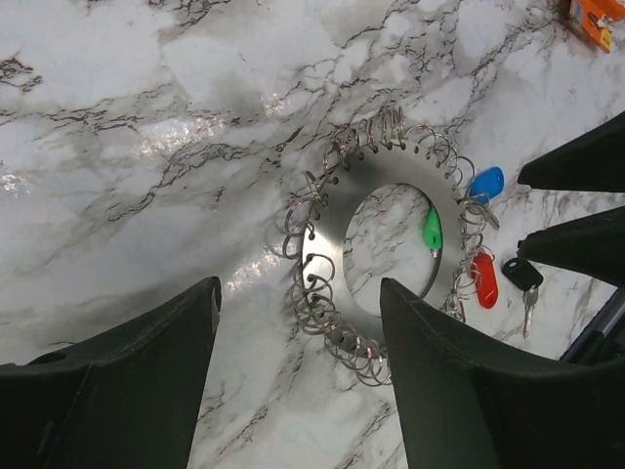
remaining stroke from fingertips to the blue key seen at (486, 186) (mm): 137
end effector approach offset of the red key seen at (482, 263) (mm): 97
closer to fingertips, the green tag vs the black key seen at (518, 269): green tag
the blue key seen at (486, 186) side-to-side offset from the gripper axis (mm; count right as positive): 138
